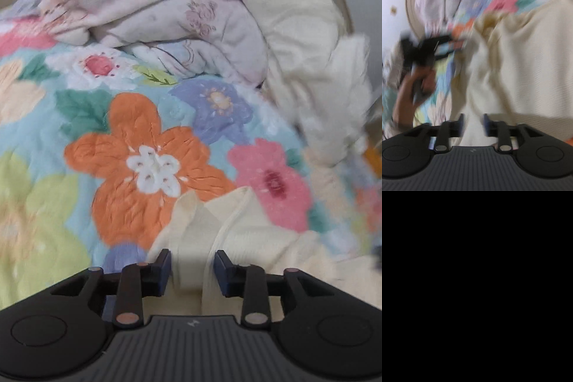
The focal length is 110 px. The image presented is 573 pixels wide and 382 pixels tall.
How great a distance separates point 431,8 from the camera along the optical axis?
42.9 cm

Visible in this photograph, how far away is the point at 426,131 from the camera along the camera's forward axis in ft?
0.24

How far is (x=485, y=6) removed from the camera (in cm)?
37.9

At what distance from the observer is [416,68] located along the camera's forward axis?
0.730 feet

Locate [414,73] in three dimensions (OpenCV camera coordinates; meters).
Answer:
(-0.142, -0.050, 0.216)

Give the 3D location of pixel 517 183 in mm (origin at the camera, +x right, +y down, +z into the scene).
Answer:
(18, 38, 34)

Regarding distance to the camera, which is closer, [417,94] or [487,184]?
[487,184]

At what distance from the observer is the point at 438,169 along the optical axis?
0.135 feet

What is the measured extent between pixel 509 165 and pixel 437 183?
0.116 feet

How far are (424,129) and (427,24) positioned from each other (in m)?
0.65

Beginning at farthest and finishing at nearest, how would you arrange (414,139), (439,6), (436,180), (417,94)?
(439,6), (417,94), (414,139), (436,180)

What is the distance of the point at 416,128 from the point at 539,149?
0.301 feet

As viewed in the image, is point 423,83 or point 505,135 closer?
point 505,135

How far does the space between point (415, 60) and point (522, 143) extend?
0.26 meters

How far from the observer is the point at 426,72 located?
0.23 meters

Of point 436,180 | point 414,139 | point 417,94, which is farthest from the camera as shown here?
point 417,94

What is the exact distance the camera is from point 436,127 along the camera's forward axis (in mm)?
86

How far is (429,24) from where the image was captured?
0.49 metres

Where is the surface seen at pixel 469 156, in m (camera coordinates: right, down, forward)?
(-0.004, 0.033, 0.052)

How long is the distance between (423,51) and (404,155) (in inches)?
9.44

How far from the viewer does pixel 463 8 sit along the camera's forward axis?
0.45 m

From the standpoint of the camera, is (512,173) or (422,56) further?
(422,56)

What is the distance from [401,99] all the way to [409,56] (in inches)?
3.98
